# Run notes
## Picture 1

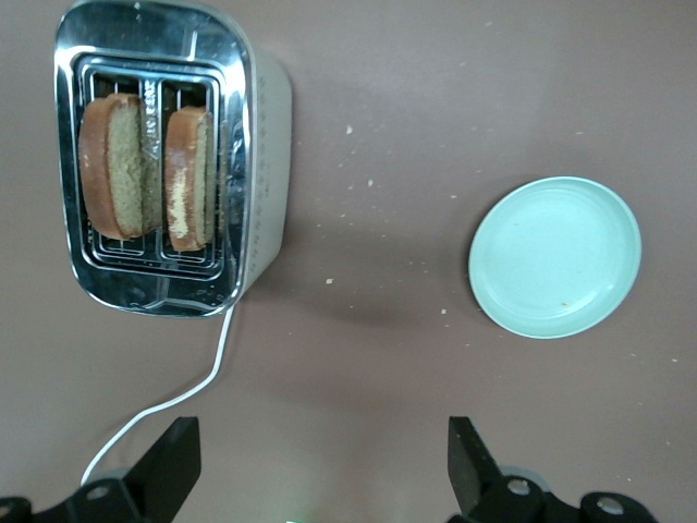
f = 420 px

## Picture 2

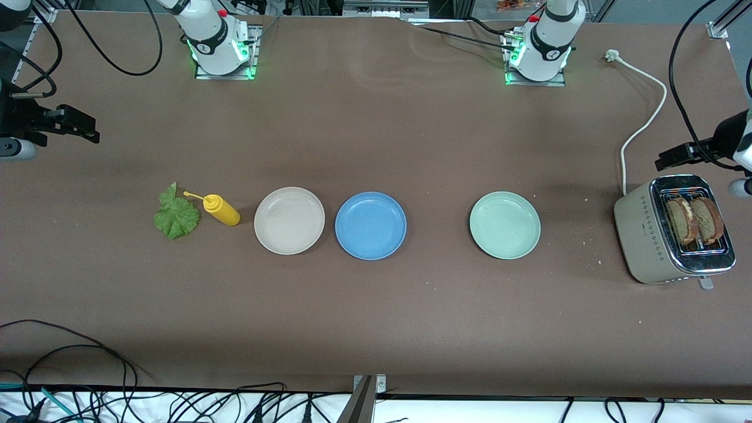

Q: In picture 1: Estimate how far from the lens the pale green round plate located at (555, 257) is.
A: 513 millimetres
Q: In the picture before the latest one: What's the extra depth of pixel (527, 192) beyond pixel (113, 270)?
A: 134 millimetres
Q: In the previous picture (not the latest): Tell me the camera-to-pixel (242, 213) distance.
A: 340 millimetres
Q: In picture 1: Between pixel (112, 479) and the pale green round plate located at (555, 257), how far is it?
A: 515 millimetres
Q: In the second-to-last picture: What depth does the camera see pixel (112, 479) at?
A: 107 millimetres
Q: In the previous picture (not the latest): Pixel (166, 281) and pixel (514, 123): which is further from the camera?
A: pixel (514, 123)
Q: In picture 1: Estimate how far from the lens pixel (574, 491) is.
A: 610 millimetres
